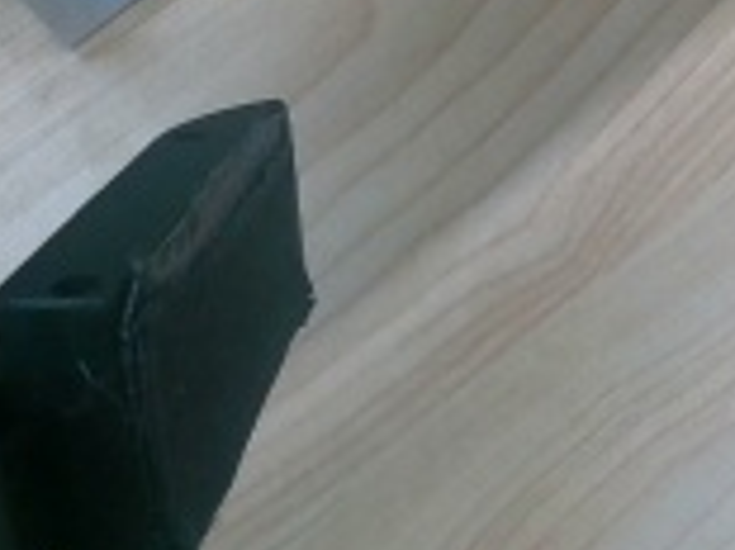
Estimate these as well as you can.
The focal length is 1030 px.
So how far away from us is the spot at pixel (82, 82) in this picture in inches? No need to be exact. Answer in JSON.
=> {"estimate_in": 9}
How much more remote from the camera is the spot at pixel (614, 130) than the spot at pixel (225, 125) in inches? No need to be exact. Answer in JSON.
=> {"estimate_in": 4}
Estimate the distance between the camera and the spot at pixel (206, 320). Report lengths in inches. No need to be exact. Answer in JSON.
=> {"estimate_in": 4}
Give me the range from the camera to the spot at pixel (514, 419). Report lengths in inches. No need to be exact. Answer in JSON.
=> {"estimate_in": 8}
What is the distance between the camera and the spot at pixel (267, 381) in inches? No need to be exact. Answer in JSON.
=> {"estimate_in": 4}
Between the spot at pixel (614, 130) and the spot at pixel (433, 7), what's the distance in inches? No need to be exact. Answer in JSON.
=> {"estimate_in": 2}
